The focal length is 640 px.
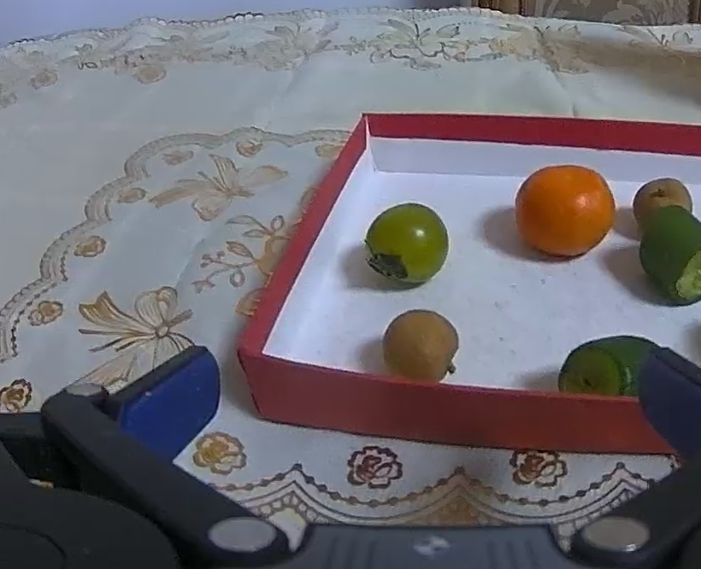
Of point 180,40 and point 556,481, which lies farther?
point 180,40

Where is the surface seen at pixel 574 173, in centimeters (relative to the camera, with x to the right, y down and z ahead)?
(9.9, -4.9, 26.7)

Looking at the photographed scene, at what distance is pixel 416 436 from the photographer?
0.682ft

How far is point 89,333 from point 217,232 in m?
0.09

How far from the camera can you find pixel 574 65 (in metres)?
0.48

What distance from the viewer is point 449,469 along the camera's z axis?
20.1cm

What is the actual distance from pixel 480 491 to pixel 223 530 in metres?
0.14

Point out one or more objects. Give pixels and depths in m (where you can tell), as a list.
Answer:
- red tray (621,413)
- fruits (564,211): 0.259 m

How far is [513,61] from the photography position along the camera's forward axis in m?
0.49

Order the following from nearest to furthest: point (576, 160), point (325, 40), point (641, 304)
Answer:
1. point (641, 304)
2. point (576, 160)
3. point (325, 40)

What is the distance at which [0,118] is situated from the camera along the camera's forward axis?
0.49 m

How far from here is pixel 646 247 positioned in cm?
24.8

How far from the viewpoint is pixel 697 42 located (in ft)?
1.74

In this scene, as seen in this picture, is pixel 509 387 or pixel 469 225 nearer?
pixel 509 387

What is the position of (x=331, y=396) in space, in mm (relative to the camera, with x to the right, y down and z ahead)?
(-7, 36, 204)

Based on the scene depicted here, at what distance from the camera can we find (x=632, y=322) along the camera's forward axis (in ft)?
0.79

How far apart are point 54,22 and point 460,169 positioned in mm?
872
